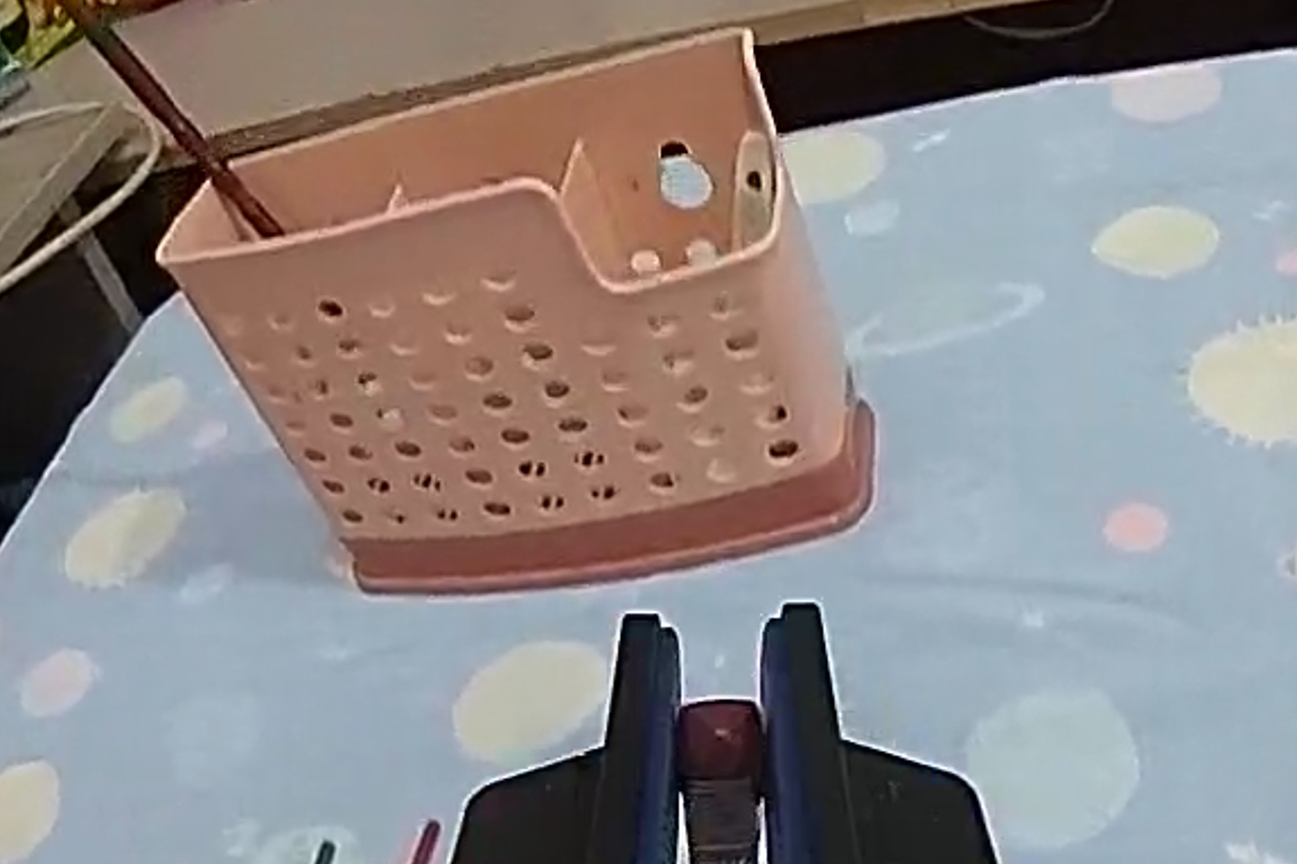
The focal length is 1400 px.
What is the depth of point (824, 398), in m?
0.42
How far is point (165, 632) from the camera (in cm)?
48.6
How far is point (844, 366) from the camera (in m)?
0.46
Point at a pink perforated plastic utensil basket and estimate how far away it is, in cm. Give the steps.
Pixel: (508, 402)
Endpoints: (446, 102), (586, 581)
Apparent size = √((586 - 446)² + (581 - 102)²) = 499 px
Actual size ≈ 15.9 cm
Distance from the camera = focal length · actual size / apparent size = 1400 · 15.9 / 499 = 44.6 cm
